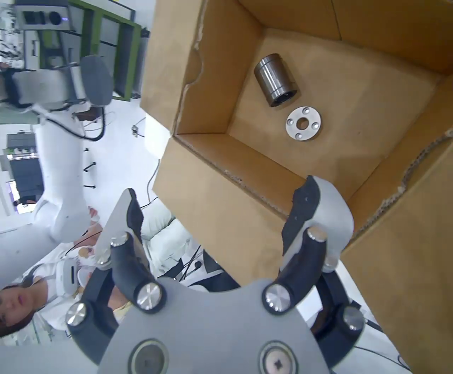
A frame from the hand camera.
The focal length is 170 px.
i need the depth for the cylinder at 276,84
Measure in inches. 10.7
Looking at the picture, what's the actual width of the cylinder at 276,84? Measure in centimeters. 5.1
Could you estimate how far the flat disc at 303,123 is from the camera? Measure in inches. 11.6
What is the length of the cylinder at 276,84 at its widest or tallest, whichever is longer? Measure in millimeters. 83
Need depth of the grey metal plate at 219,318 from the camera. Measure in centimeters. 5.1
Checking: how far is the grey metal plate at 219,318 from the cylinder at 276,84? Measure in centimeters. 31.5
